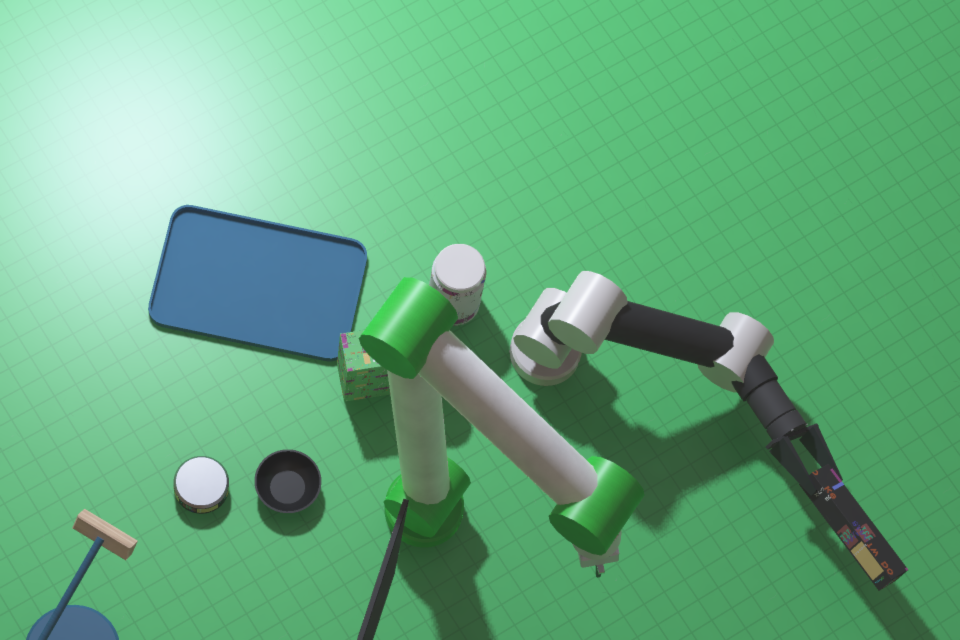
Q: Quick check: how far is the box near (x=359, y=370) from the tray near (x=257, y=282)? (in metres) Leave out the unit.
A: 0.28
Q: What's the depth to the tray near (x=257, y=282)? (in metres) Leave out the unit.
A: 4.56
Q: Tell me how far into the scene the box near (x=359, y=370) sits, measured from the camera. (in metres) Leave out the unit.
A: 4.38
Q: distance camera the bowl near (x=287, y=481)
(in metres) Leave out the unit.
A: 4.45
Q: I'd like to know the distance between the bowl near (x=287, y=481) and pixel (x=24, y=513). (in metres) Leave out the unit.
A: 0.40
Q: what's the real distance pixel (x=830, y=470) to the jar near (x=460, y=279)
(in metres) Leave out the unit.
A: 0.64
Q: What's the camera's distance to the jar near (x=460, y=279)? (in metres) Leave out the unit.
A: 4.43
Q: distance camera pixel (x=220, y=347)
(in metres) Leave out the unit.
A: 4.52
